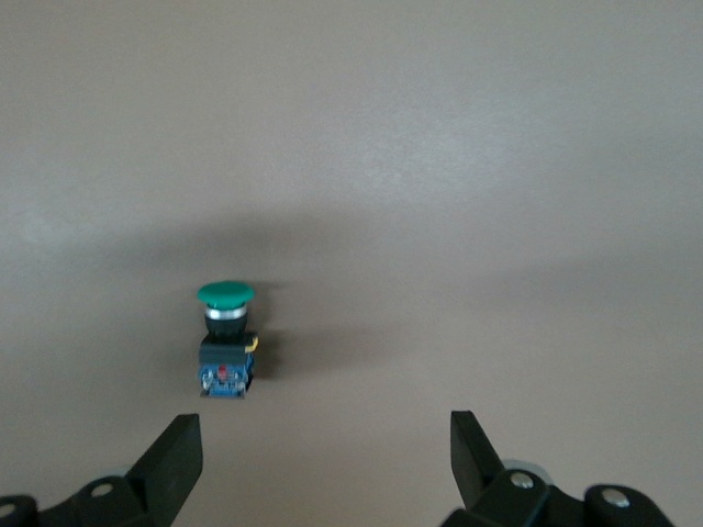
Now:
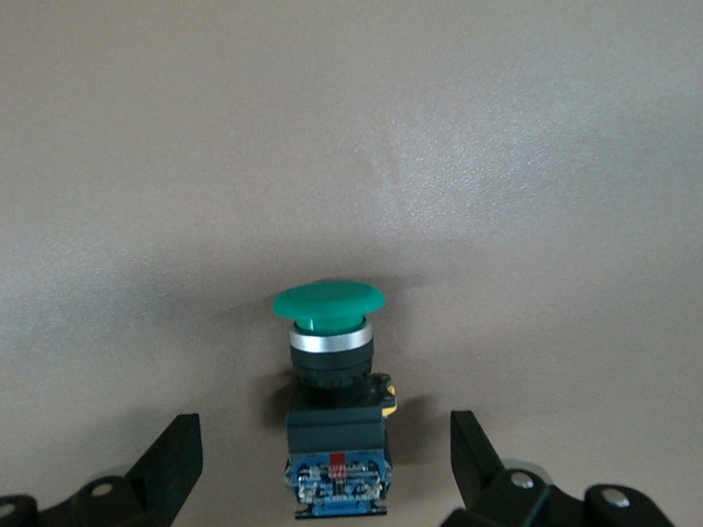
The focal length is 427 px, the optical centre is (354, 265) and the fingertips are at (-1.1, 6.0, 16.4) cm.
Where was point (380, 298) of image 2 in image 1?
[253, 293]
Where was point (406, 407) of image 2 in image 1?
[262, 346]
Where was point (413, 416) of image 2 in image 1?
[265, 351]
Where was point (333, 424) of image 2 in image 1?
[222, 351]
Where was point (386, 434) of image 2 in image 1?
[253, 360]
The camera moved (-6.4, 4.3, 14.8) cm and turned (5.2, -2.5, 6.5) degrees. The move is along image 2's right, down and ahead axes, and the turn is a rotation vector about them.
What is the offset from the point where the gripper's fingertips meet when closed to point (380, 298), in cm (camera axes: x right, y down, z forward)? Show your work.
Match in image 1: (253, 293)
Lens distortion: small
With the camera's turn undone = (253, 293) rotated by (-5.2, 2.5, -6.5) degrees = (277, 342)
Shift in x = 277 - 380 = -103 px
Pixels from centre = 277 - 354 = -77 px
Depth = (focal length * move right - pixels from centre * move ahead) / shift = (427 * (-6.4) - (-77) * 14.8) / (-103) = (-2732.8 - (-1139.6)) / (-103) = -1593.2 / (-103) = 15.5 cm
Right of the camera = (x - centre x) * depth / focal length = (380 - 354) * 15.5 / 427 = 0.9 cm
Down from the camera = (y - centre y) * depth / focal length = (298 - 265) * 15.5 / 427 = 1.2 cm
Offset = (right, down, depth) - fingertips = (0.9, 1.2, 15.5) - (-1.1, 6.0, 16.4) = (2.0, -4.8, -0.9) cm
Between the fingers? no
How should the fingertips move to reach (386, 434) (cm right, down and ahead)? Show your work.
Match in image 1: (253, 360)
Lens distortion: small
With the camera's turn undone = (253, 360) rotated by (-5.2, 2.5, -6.5) degrees = (284, 411)
Shift in x = 284 - 386 = -102 px
Pixels from centre = 284 - 354 = -70 px
Depth = (focal length * move right - pixels from centre * move ahead) / shift = (427 * (-6.4) - (-70) * 14.8) / (-102) = (-2732.8 - (-1036)) / (-102) = -1696.8 / (-102) = 16.6 cm
Right of the camera = (x - centre x) * depth / focal length = (386 - 354) * 16.6 / 427 = 1.2 cm
Down from the camera = (y - centre y) * depth / focal length = (434 - 265) * 16.6 / 427 = 6.6 cm
Offset = (right, down, depth) - fingertips = (1.2, 6.6, 16.6) - (-1.1, 6.0, 16.4) = (2.3, 0.6, 0.2) cm
Between the fingers? maybe
